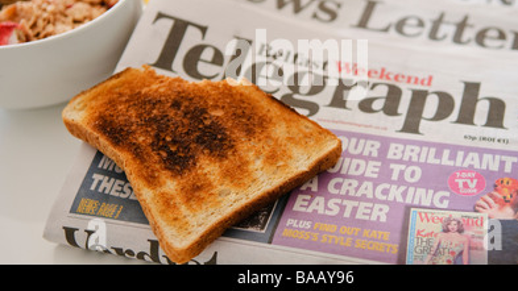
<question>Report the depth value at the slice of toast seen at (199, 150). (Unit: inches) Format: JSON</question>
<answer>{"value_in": 16.9}</answer>
